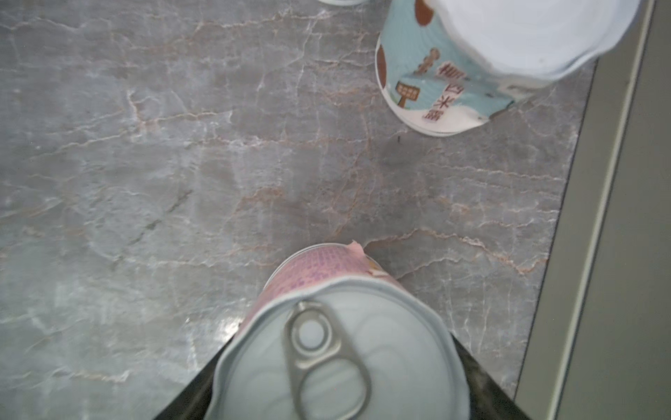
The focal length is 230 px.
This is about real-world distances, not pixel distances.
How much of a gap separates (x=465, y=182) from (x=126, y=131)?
0.181 metres

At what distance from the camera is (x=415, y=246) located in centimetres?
13.2

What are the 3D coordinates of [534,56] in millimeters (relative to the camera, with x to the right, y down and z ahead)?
(60, -44, 74)

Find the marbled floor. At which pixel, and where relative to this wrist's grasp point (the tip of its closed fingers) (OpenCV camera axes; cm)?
(145, 181), offset (-9.9, -6.3, 2.4)

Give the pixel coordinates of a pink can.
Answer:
[316,267]

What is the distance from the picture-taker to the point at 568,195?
0.139m

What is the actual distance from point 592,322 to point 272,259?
0.162m

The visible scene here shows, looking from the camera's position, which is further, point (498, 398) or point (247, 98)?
point (247, 98)

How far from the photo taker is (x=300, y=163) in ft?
0.411

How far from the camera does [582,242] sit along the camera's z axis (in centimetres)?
12.7

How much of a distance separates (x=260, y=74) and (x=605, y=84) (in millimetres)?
197

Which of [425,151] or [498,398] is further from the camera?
[425,151]

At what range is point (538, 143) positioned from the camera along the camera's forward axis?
139 millimetres

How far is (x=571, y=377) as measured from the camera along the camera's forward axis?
117 millimetres

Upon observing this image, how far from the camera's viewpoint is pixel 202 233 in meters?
0.121

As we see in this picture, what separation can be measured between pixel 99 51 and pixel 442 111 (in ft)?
0.557

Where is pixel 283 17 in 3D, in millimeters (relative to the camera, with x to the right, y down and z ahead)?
(-32, -94, 124)

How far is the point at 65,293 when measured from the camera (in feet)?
0.377
